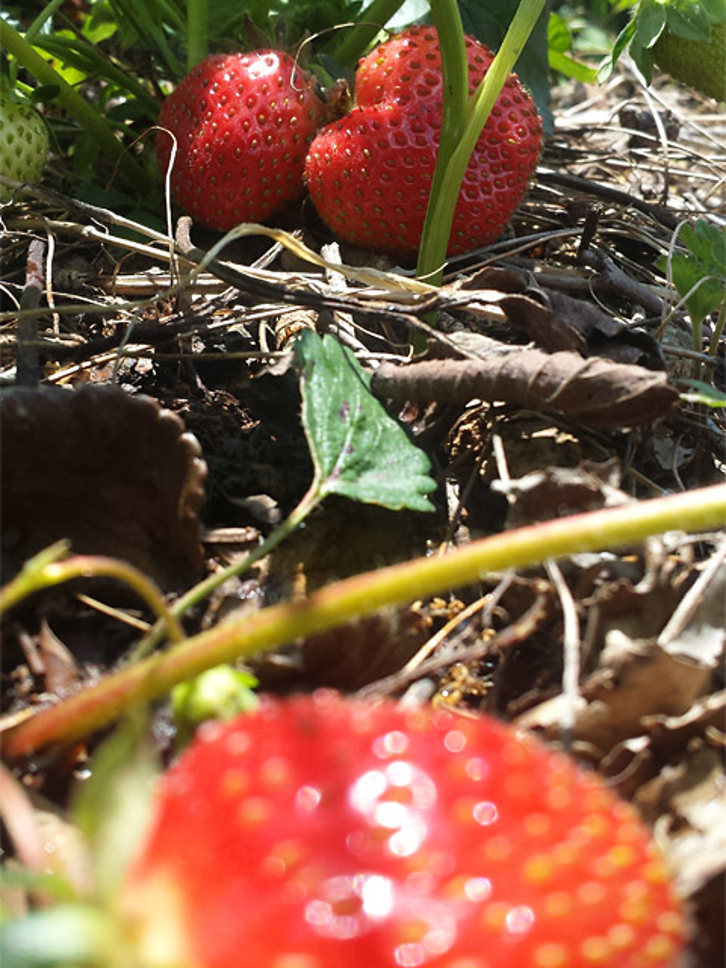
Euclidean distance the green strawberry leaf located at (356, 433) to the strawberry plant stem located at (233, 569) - 0.030 m
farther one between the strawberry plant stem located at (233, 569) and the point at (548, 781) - the strawberry plant stem located at (233, 569)
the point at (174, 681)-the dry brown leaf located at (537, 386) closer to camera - the point at (174, 681)
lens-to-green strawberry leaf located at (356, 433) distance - 0.196 m
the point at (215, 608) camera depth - 0.185 m
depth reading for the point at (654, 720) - 0.165 m
